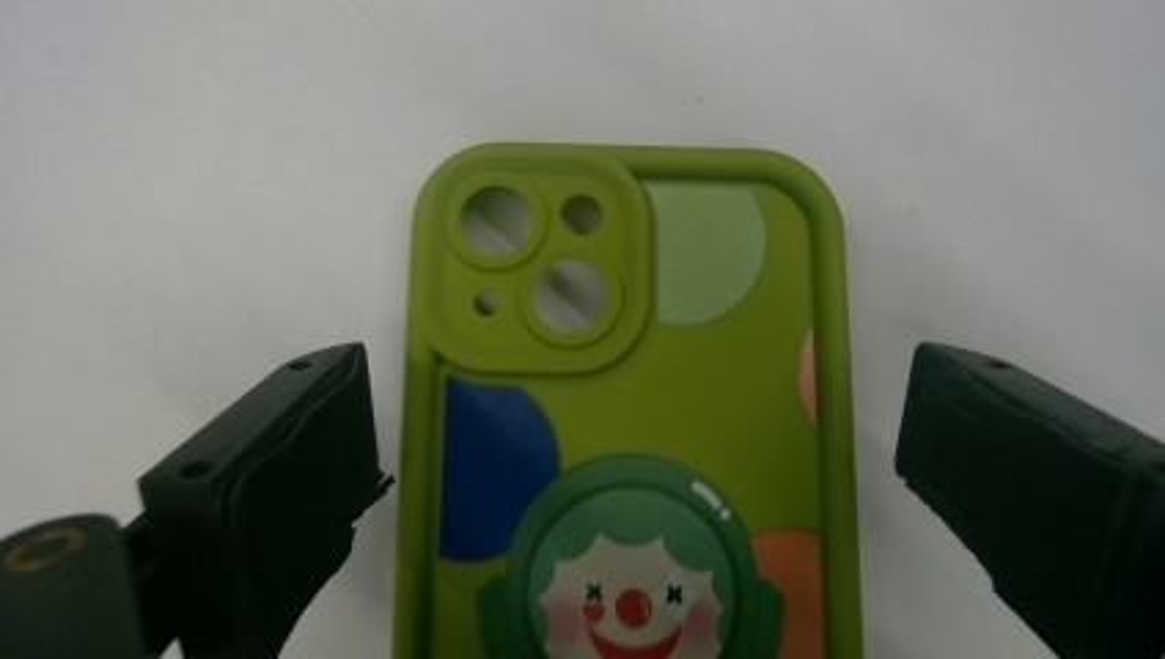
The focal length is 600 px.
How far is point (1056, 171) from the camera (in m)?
0.122
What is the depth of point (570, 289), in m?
0.109
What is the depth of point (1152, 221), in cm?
12.1
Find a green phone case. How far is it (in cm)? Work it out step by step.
Position in the image: (647, 399)
Endpoints: (405, 400), (850, 400)
Span in the image = 850 - 405 = 445 px
Physical span: about 7.7 cm
Distance from the camera = focal length * physical span / span in the image = 600 * 7.7 / 445 = 10.4 cm
